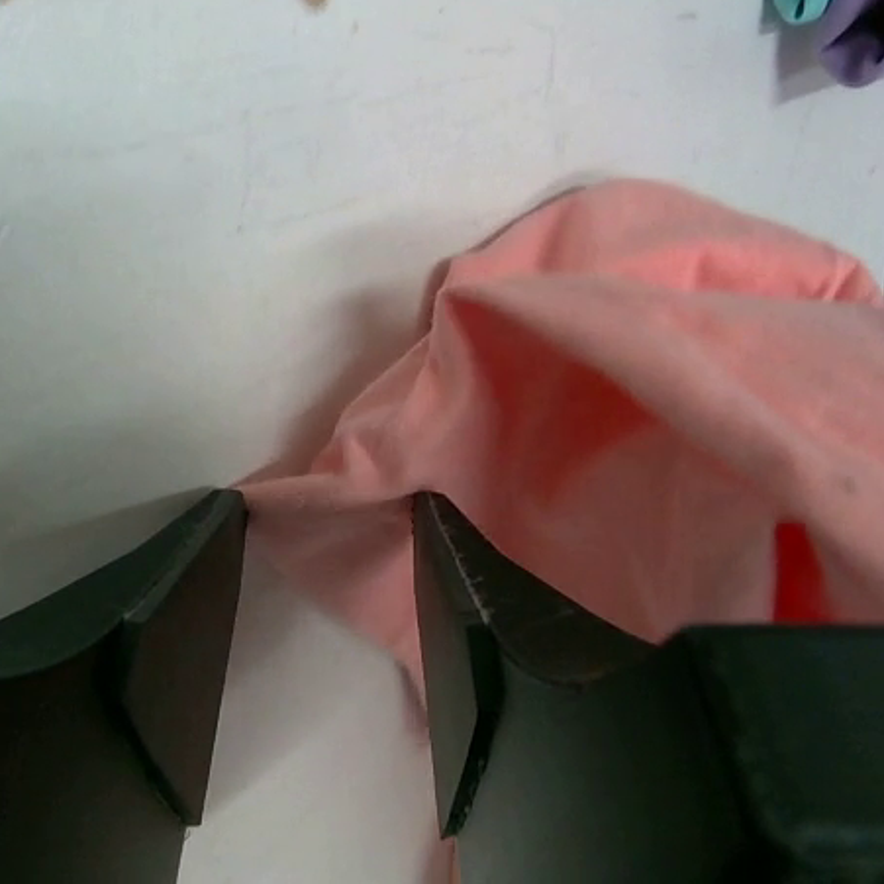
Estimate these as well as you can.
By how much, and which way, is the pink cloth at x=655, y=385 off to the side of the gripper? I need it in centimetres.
Right: 6.0 cm.
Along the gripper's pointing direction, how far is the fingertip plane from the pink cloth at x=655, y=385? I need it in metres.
Around 0.011 m.
